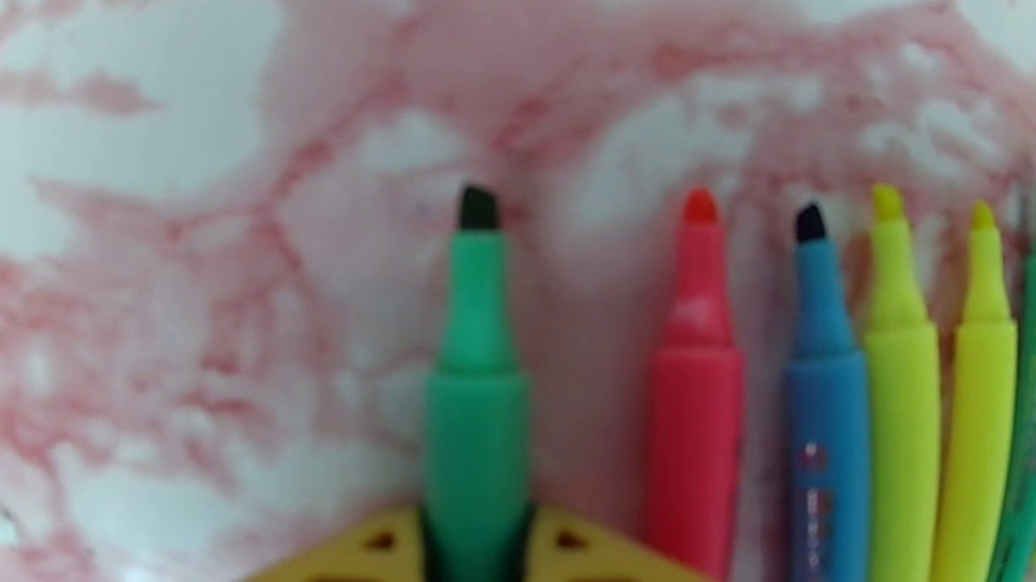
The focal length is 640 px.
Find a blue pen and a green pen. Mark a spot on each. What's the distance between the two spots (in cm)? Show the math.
Blue pen: at (829, 463), depth ≈ 8.8 cm
Green pen: at (477, 401), depth ≈ 8.2 cm
Gap across the image ≈ 6.1 cm
Depth gap = 8.8 − 8.2 = 0.6 cm
Distance = √(gap across the image² + depth gap²) = √(6.1² + 0.6²) = 6.1 cm
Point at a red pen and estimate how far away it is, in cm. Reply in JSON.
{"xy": [696, 401], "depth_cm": 8.9}
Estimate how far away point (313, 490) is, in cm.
9.7
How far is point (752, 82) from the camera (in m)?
0.109
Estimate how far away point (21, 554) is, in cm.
9.1
